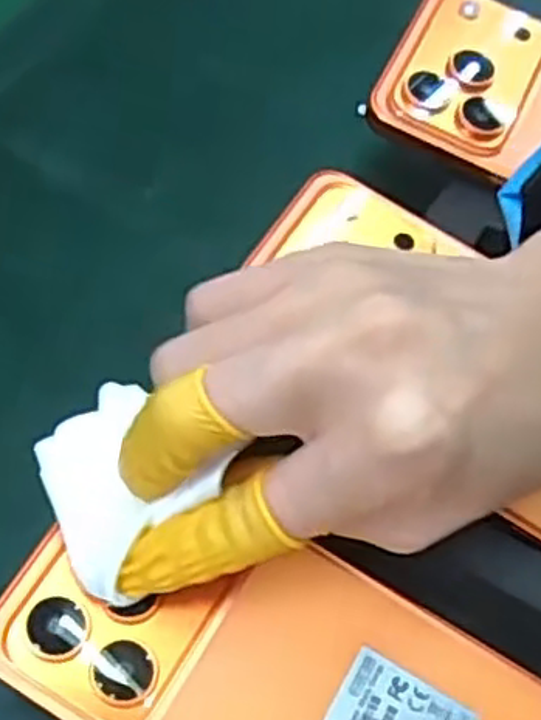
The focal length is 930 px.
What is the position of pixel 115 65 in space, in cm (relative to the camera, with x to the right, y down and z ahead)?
(-6.6, -12.2, 40.0)

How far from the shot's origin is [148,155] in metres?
0.383

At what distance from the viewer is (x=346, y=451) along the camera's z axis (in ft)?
0.664

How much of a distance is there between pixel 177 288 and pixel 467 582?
0.156m

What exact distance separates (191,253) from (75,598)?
0.546 feet

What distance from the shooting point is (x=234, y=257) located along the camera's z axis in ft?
1.190

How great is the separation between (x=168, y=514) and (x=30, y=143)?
0.214 meters

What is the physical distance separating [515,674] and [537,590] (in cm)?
2.4

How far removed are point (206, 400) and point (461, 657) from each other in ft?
0.347

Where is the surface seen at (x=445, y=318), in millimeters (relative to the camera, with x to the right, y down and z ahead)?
(39, -9, 217)

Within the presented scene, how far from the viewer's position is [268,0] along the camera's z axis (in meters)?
0.441

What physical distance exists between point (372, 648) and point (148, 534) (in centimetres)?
6.9

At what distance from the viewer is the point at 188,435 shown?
202 millimetres

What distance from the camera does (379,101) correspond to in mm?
332

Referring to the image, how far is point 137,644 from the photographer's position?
228 mm

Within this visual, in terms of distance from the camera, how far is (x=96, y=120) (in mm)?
386

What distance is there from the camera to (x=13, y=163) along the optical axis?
0.377 meters

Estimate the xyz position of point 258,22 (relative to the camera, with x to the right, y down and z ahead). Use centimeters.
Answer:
(-0.7, -14.9, 43.4)
